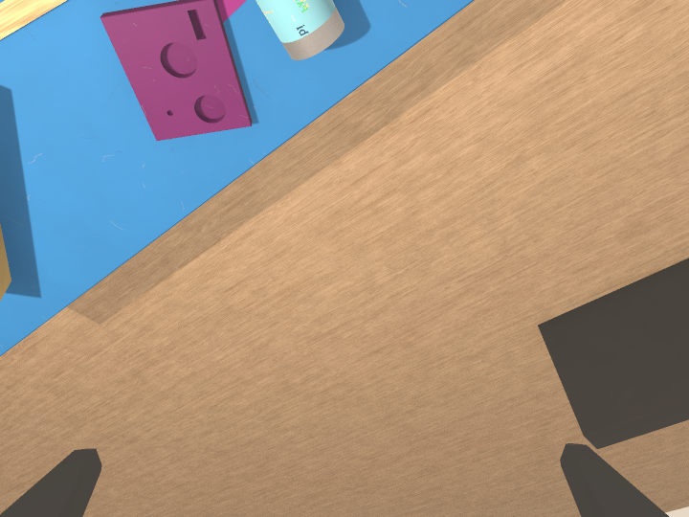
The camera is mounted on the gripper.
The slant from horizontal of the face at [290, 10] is 4°.
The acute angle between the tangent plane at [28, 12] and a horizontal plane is 0°.
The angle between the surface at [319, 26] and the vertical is 65°.
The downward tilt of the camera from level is 45°.
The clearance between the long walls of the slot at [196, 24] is 0.3in.
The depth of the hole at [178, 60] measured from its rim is 0.3in.
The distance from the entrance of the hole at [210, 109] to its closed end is 0.3in.
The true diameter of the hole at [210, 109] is 1.0in.
